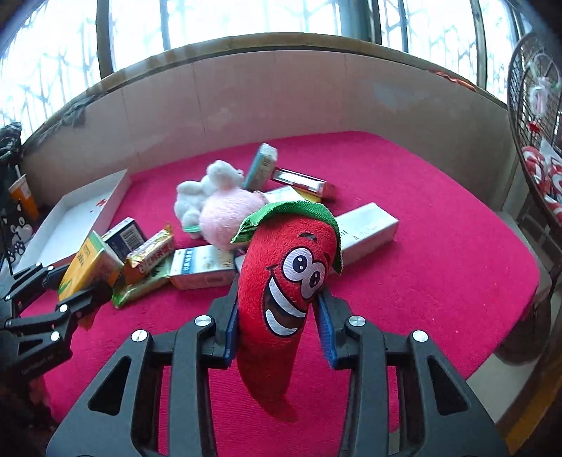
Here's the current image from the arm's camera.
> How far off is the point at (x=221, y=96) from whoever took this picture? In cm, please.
Looking through the camera, the point at (x=221, y=96) is about 44.3 cm away.
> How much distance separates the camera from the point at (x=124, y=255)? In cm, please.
The point at (x=124, y=255) lies at roughly 20.1 cm from the camera.
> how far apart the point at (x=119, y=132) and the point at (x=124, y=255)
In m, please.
The distance from the point at (x=119, y=132) to the point at (x=124, y=255) is 0.434 m.
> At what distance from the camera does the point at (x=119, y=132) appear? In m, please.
From the viewpoint of this photo, the point at (x=119, y=132) is 0.416 m away.
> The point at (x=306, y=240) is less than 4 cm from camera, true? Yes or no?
no
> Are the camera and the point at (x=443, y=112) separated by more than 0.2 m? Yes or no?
yes
